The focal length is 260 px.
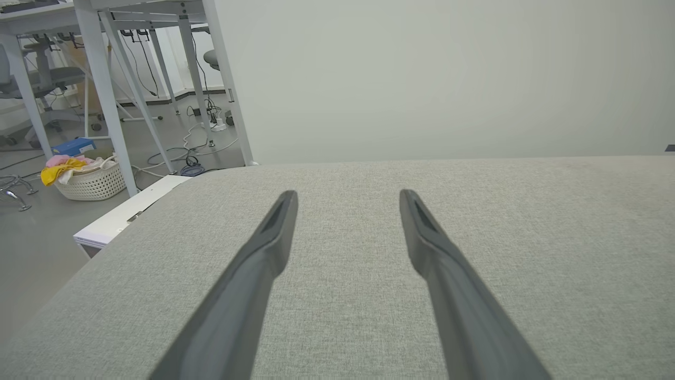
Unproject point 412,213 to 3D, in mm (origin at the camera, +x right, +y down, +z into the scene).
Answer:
(27, 11, 90)

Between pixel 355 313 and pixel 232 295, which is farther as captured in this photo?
pixel 355 313

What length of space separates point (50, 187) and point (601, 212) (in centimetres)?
220.5

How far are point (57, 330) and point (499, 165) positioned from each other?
595 mm

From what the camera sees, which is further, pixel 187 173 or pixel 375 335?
pixel 187 173

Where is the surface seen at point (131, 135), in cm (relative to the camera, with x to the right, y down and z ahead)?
(-160.7, -35.7, 195.9)

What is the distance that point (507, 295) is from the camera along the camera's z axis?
0.717 ft

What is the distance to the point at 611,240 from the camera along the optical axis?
0.256 m

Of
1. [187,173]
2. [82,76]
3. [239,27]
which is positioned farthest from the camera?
[82,76]

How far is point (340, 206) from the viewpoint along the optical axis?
343 millimetres

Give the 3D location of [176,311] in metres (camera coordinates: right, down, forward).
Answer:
(-0.149, 0.121, 0.234)

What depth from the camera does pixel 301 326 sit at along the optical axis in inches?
8.36

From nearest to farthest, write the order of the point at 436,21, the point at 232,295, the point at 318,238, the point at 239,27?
the point at 232,295, the point at 318,238, the point at 436,21, the point at 239,27

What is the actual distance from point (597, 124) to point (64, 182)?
1.845 meters

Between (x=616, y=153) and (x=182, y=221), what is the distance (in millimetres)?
1000

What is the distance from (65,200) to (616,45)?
2107 mm

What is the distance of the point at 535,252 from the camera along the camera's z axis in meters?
0.253

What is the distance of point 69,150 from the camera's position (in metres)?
1.217

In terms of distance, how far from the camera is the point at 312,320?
21.6 centimetres

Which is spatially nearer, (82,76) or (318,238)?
(318,238)

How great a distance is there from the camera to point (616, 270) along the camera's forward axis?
227 mm

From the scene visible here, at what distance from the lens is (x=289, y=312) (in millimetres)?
224

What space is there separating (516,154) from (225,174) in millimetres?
712
